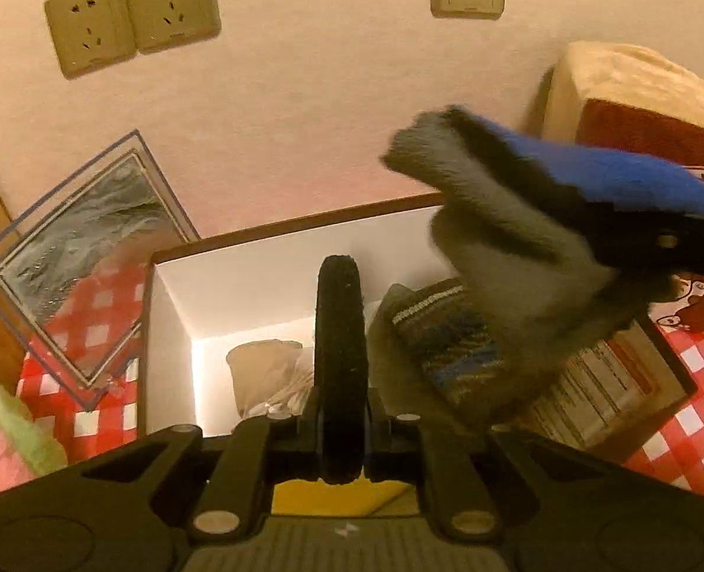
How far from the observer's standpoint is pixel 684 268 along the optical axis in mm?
112

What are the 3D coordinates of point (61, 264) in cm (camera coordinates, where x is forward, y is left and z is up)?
(32.0, 25.1, 1.9)

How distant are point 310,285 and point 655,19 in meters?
0.579

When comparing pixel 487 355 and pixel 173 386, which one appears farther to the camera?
pixel 487 355

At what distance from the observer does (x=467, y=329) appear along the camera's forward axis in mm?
360

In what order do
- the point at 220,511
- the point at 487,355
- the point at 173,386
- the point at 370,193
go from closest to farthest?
the point at 220,511 < the point at 173,386 < the point at 487,355 < the point at 370,193

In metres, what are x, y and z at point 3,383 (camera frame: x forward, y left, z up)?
(0.348, 0.368, -0.103)

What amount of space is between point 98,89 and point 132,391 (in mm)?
302

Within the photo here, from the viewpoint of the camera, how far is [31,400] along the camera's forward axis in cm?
35.2

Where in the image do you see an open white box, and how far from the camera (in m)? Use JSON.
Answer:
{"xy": [301, 231], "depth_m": 0.352}

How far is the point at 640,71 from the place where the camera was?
31.5cm

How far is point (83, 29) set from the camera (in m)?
0.308

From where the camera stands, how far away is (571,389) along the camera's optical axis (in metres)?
0.294

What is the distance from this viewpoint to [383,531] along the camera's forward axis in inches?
2.30

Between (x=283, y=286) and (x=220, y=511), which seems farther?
(x=283, y=286)

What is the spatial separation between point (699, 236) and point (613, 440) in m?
0.145

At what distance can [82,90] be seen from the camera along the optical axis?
35.1 centimetres

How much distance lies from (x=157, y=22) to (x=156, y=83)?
6.5cm

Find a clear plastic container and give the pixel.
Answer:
(83, 269)
